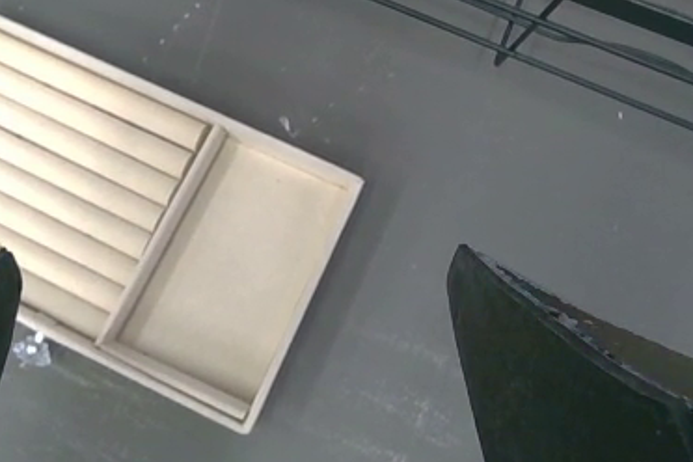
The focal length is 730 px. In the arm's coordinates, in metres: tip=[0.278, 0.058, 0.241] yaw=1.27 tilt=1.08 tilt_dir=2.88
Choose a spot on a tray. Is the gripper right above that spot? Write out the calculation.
Tray: at (237, 276)
Going straight down, the gripper lands at: (272, 299)
Error right in the picture ≈ -0.018 m
Error up in the picture ≈ 0.012 m
Picture right, in the arm's axes = (cos(yaw), sin(yaw)) = (cos(1.27), sin(1.27)) = (0.296, 0.955)
Picture up, in the arm's axes = (-sin(yaw), cos(yaw)) = (-0.955, 0.296)
Move = error right × picture right + error up × picture up = -0.018 × (0.296, 0.955) + 0.012 × (-0.955, 0.296) = (-0.017, -0.014) m
Goal = tip + move = (0.278, 0.058) + (-0.017, -0.014) = (0.261, 0.044) m
Length of the move = √((-0.017)² + (-0.014)²) = 0.022 m
Lined up (within 0.02 m)? 0.022 ≥ 0.02, so no
